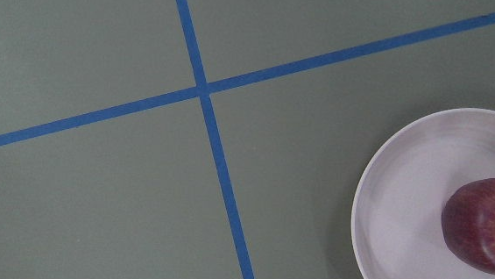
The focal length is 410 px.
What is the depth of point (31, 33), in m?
0.39
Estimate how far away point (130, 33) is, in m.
0.38
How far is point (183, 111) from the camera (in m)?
0.38
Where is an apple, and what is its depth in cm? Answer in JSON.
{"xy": [468, 220], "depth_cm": 31.3}
